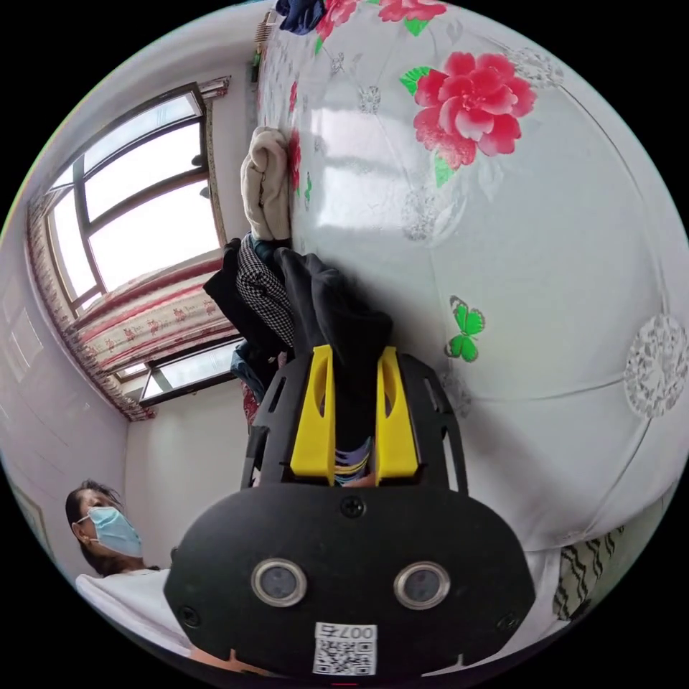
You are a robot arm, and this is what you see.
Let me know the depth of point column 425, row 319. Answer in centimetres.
13 centimetres
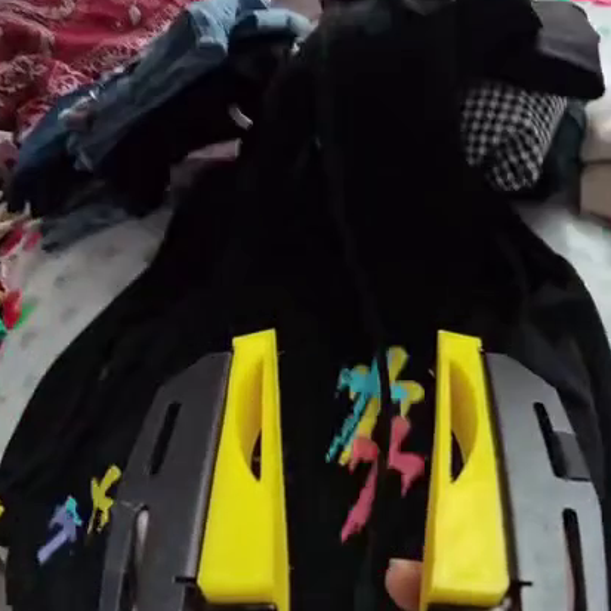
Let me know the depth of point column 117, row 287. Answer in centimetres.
71 centimetres
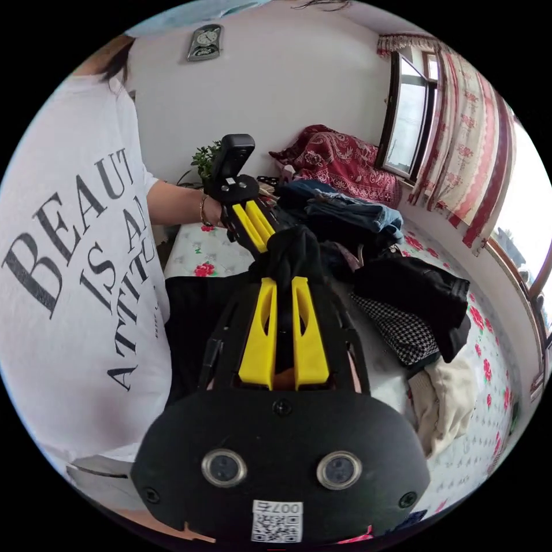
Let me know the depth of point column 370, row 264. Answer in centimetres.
47 centimetres
